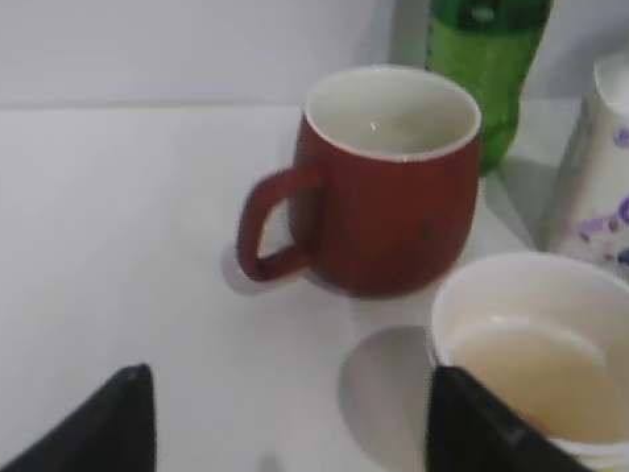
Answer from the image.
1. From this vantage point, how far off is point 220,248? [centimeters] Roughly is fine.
~34cm
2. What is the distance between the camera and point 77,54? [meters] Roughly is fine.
~0.41m
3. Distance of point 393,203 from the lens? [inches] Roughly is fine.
~11in
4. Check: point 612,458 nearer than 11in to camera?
yes
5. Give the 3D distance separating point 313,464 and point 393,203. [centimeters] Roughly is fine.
~11cm
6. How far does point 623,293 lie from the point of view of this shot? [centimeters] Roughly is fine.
~21cm
